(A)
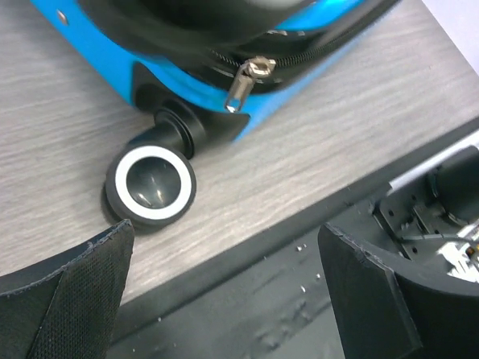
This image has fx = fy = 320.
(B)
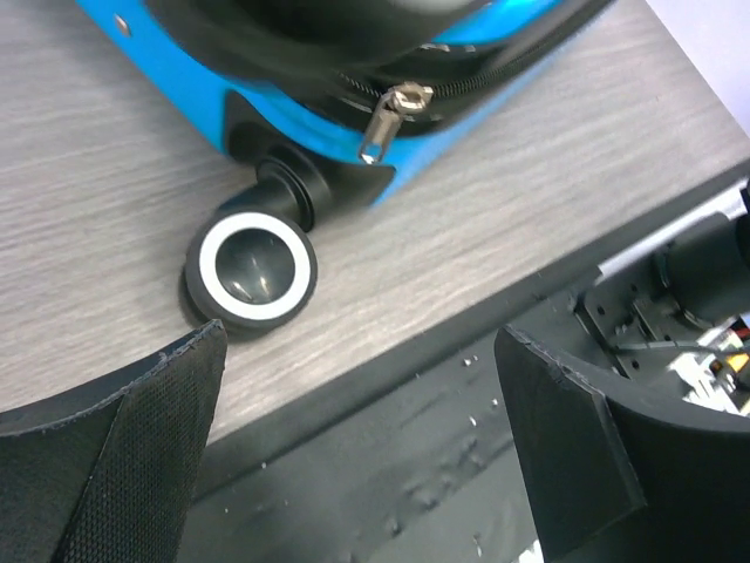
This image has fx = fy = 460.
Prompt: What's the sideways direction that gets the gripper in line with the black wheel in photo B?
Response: left

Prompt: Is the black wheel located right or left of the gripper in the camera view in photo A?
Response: left

